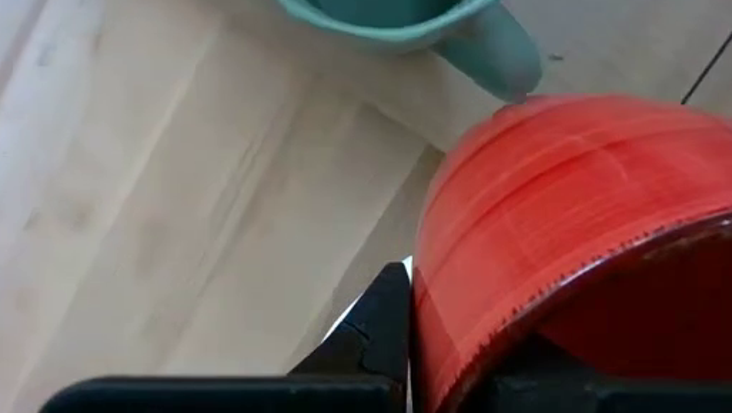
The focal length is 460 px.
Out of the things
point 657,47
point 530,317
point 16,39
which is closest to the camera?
point 530,317

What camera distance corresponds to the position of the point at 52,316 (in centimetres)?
29.3

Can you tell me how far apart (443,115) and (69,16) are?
0.21 meters

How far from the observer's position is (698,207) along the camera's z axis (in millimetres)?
57

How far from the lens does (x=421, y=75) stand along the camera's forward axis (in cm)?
23.1

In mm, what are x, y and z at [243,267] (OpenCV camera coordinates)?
(-75, 37, 284)

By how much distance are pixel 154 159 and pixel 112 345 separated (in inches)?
4.84

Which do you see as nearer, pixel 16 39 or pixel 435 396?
pixel 435 396

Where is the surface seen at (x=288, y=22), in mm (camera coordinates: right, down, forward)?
(-43, -102, 258)

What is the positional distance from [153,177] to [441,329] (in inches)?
9.74

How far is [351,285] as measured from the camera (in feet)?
0.93

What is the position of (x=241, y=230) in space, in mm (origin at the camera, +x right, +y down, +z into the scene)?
(-74, 15, 280)

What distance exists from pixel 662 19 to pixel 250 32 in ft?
0.69

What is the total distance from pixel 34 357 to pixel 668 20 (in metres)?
0.41

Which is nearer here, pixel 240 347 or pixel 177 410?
pixel 177 410

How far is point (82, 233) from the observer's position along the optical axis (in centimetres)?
28.3

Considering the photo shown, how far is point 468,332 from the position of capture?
66mm

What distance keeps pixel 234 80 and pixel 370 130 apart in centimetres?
8.2

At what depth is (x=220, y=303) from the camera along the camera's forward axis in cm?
28.9

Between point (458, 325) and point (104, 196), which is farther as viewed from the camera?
point (104, 196)

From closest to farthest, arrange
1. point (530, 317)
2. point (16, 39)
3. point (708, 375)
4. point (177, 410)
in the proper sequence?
point (177, 410) → point (530, 317) → point (708, 375) → point (16, 39)

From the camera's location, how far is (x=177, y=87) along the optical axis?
0.27 m

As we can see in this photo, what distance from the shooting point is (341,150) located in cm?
27.0
